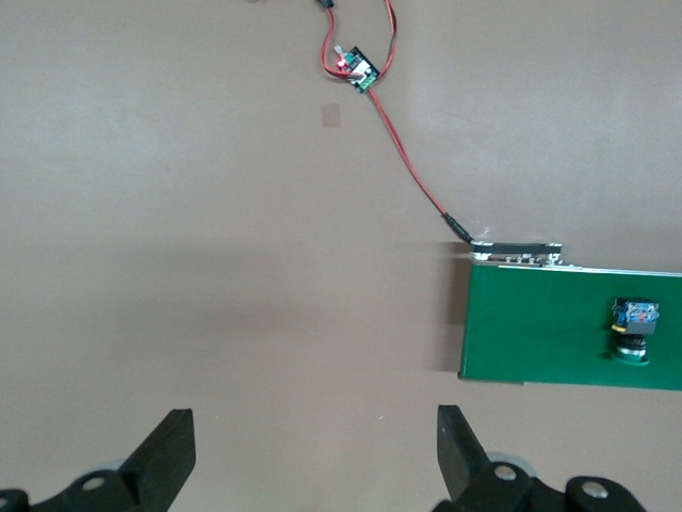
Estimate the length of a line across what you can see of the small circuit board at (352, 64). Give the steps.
Physical size ≈ 6.6 cm
Edge pixels: (336, 46), (371, 84)
Size in the image = √((371 − 336)² + (84 − 46)²) = 52 px
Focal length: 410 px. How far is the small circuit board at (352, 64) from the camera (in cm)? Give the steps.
Distance from the camera = focal length × physical size / size in the image = 410 × 6.6 / 52 = 52.0 cm
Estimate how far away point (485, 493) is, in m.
0.097
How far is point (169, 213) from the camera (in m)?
0.577
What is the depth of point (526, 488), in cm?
9.9
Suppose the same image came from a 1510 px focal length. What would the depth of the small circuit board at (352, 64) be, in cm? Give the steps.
Distance from the camera = focal length × physical size / size in the image = 1510 × 6.6 / 52 = 191.7 cm
